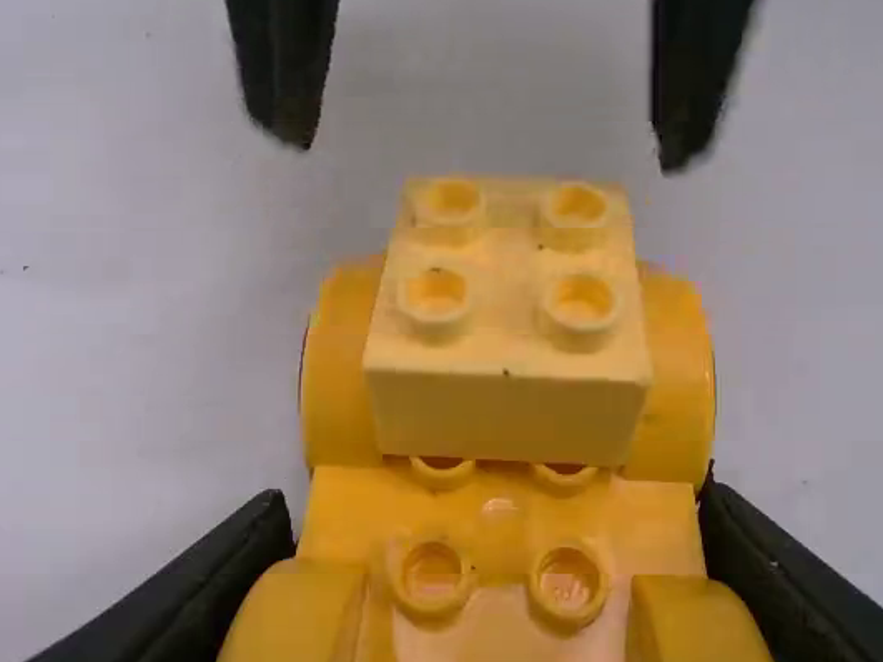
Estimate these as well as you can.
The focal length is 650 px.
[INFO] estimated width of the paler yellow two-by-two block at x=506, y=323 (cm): 3.2
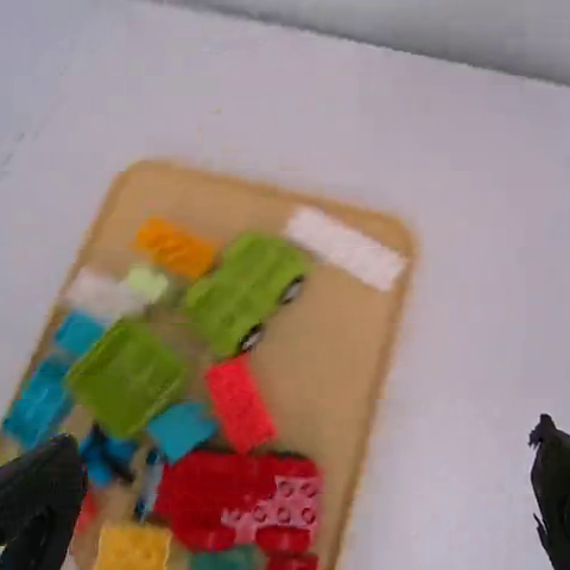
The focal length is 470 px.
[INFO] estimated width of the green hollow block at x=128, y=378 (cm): 6.8
